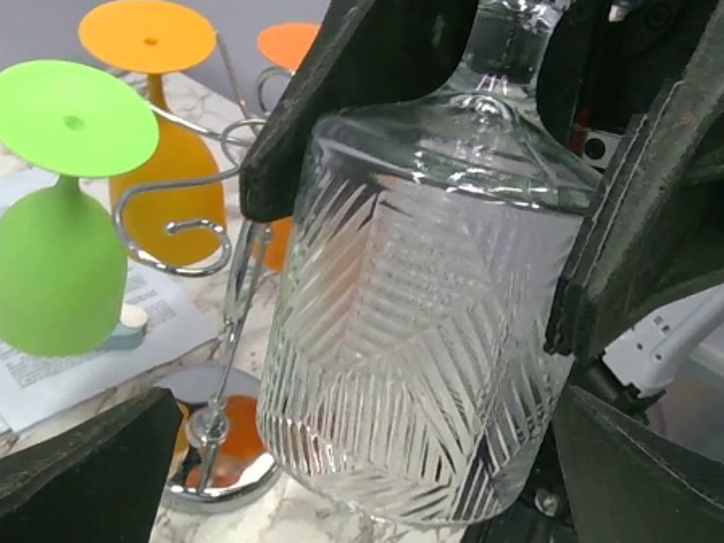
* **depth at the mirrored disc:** 0.541 meters
